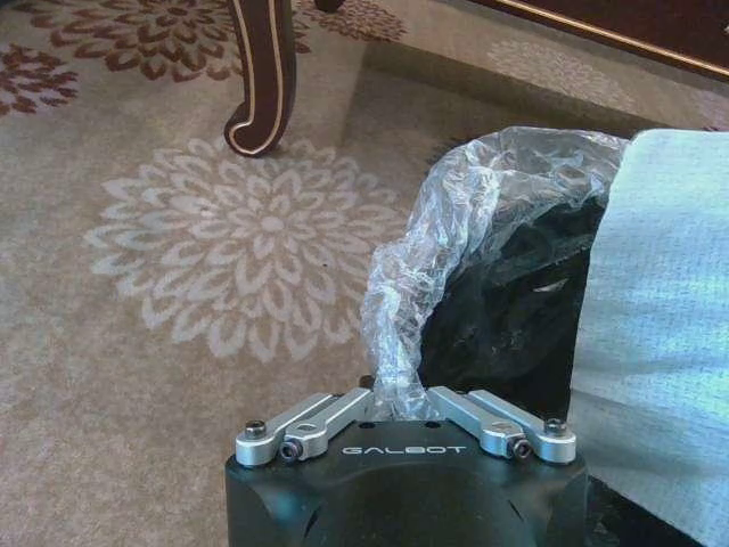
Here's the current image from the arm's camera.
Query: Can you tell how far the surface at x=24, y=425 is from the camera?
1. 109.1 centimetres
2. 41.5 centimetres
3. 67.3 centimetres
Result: 2. 41.5 centimetres
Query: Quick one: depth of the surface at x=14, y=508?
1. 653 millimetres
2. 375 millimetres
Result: 2. 375 millimetres
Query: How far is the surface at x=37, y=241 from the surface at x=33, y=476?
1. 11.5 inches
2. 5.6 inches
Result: 1. 11.5 inches
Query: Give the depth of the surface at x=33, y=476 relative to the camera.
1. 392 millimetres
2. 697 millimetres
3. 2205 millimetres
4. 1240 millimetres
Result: 1. 392 millimetres
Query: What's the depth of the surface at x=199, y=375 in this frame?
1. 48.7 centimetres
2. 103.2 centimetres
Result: 1. 48.7 centimetres
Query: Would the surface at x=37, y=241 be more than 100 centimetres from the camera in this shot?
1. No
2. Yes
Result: 1. No
